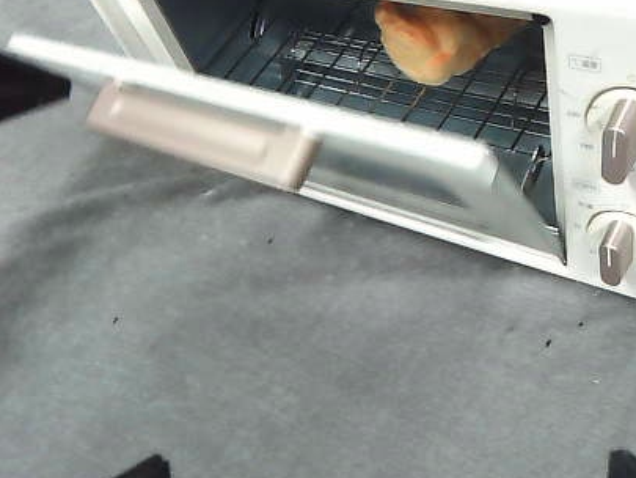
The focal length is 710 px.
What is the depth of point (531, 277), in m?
0.438
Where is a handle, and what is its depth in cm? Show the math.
Location: (272, 154)
Opposite edges: (194, 160), (211, 108)
Size in the image = sqrt((211 - 194)^2 + (160 - 108)^2) = 55 px
Physical size ≈ 2.7 cm
Distance = focal length * physical size / size in the image = 710 * 2.7 / 55 = 34.9 cm
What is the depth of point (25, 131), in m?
0.656
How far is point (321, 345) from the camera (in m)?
0.450
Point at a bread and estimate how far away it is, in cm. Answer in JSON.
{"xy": [432, 44], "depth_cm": 35.7}
